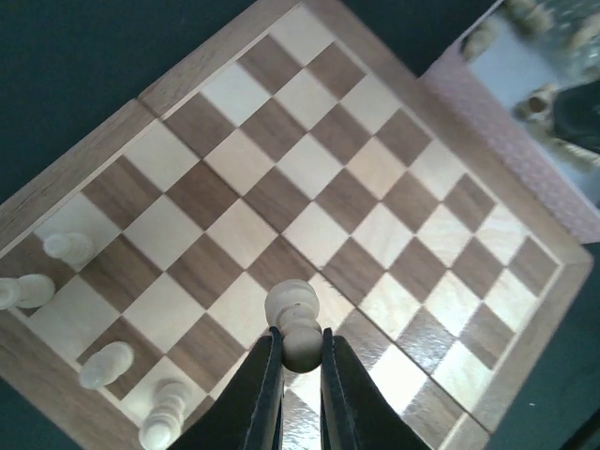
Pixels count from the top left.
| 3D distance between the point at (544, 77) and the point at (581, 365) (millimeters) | 227 |
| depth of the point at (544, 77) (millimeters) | 298 |
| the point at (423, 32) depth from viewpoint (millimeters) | 283 |
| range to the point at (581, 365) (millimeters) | 266 |
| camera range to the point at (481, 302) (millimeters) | 231 |
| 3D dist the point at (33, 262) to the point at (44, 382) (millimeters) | 59 |
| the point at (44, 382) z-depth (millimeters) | 176 |
